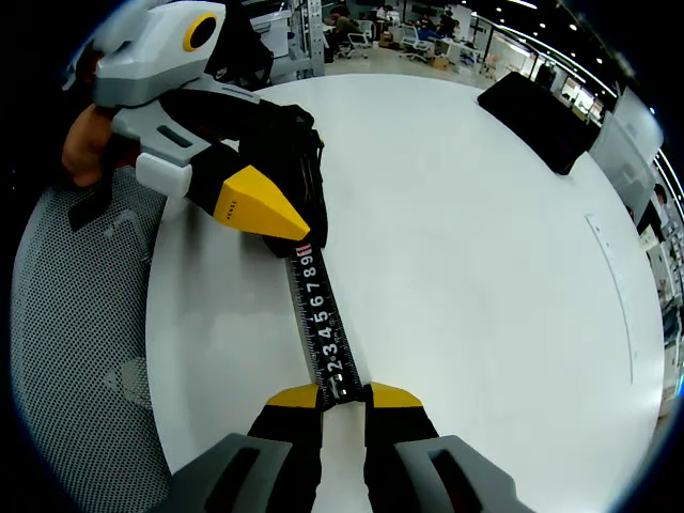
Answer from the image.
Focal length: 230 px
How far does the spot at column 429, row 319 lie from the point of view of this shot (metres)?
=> The z-distance from the camera to the spot at column 429, row 319 is 0.143 meters.
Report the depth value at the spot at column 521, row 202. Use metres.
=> In this image, the depth of the spot at column 521, row 202 is roughly 0.191 meters.
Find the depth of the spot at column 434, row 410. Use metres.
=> The spot at column 434, row 410 is at a depth of 0.117 meters.
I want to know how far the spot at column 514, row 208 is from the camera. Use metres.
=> The z-distance from the camera to the spot at column 514, row 208 is 0.186 meters.
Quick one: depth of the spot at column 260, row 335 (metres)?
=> The range from the camera to the spot at column 260, row 335 is 0.140 meters.
